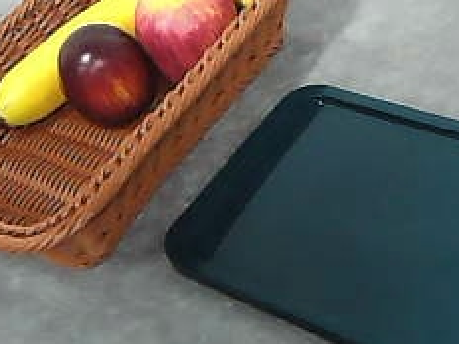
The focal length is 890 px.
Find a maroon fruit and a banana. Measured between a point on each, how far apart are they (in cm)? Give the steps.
Maroon fruit: at (103, 70), depth ≈ 57.3 cm
Banana: at (50, 48), depth ≈ 61.8 cm
Difference in the image plane ≈ 5.3 cm
Depth difference = 61.8 − 57.3 = 4.5 cm
Total distance = √(difference in the image plane² + depth difference²) = √(5.3² + 4.5²) = 7.0 cm
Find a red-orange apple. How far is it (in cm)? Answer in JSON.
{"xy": [184, 20], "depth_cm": 57.1}
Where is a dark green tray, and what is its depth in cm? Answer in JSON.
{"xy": [434, 254], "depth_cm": 48.7}
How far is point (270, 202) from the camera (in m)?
0.541
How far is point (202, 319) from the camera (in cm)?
49.5
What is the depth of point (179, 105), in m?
0.527
